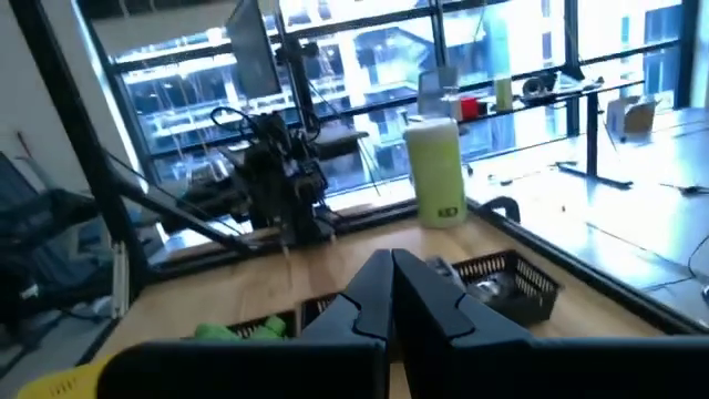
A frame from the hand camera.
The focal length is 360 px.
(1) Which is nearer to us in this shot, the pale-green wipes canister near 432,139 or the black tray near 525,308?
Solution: Of the black tray near 525,308 and the pale-green wipes canister near 432,139, the one nearer the lens is the black tray.
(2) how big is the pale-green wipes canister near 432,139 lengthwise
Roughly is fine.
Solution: Lengthwise, the pale-green wipes canister near 432,139 comes in at around 21 centimeters.
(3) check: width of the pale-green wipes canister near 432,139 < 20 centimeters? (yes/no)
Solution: yes
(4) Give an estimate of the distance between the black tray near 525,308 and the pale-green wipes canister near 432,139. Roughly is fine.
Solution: Measured point to point, the black tray near 525,308 and the pale-green wipes canister near 432,139 are 36 centimeters apart.
